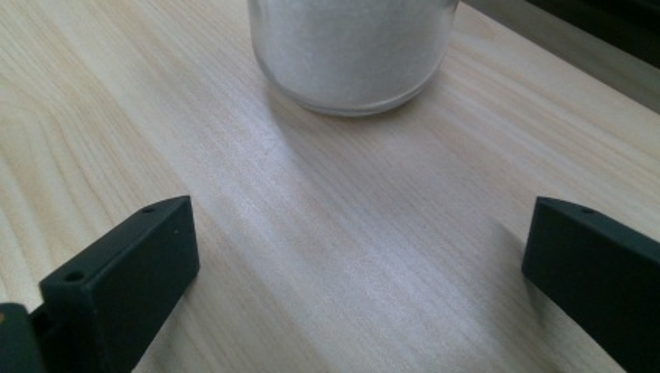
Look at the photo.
the spot at x=531, y=145 distance from lens	0.155 metres
direct distance the spot at x=274, y=47–the spot at x=137, y=53	0.086 metres
the spot at x=316, y=64 z-depth	0.134 metres
